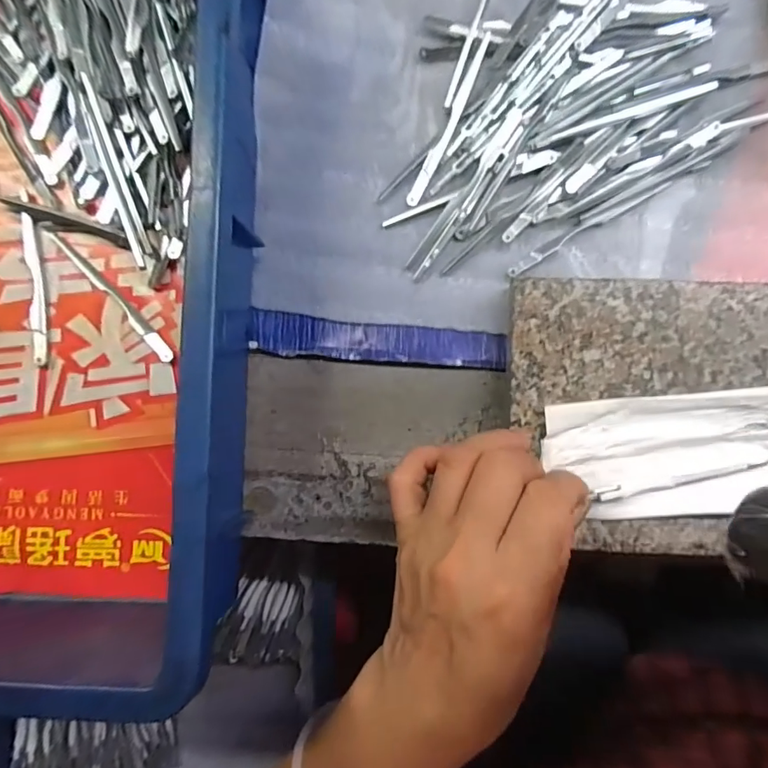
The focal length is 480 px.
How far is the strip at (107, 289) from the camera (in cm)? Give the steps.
Opposite edges: (52, 231), (172, 362)
Real size: about 10.1 cm
Size in pixels = sqrt((172 - 52)^2 + (362 - 231)^2) = 178 px
Distance from the camera = focal length * real size / size in pixels = 480 * 10.1 / 178 = 27.2 cm
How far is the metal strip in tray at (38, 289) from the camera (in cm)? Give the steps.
Opposite edges: (26, 190), (42, 367)
Real size: about 10.2 cm
Size in pixels = sqrt((42 - 26)^2 + (367 - 190)^2) = 178 px
Distance from the camera = focal length * real size / size in pixels = 480 * 10.2 / 178 = 27.5 cm
